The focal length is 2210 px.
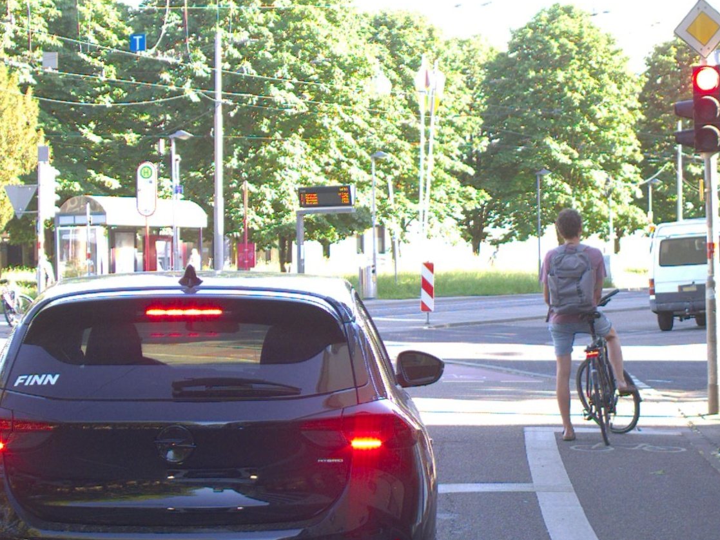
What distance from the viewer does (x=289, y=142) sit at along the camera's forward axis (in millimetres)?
76623

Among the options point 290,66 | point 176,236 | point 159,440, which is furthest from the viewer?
point 290,66

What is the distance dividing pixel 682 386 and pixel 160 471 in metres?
18.8

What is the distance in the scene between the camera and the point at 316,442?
22.8 ft

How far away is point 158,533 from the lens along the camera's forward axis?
22.5ft

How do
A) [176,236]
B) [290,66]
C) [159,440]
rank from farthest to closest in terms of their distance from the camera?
1. [290,66]
2. [176,236]
3. [159,440]

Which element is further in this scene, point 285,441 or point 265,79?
point 265,79

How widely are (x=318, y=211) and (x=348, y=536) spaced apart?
69.8 meters

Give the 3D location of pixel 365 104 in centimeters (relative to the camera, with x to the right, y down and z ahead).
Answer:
(19, -584, 7836)

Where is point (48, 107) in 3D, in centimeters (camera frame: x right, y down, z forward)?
(-910, -471, 6451)

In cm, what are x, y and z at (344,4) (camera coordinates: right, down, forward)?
(-53, -910, 7642)

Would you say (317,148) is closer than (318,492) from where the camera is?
No

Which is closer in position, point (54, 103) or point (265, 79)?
point (54, 103)

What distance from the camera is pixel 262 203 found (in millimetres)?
76074

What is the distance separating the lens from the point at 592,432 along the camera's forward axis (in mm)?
18015

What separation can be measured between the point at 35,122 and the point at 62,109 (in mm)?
11473

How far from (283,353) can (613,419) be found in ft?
38.9

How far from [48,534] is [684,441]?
1173 centimetres

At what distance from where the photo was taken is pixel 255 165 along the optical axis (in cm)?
7557

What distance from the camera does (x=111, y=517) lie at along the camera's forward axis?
697 cm

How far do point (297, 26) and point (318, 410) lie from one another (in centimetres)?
6855

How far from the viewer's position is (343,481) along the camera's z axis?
690 cm

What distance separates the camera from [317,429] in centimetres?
697
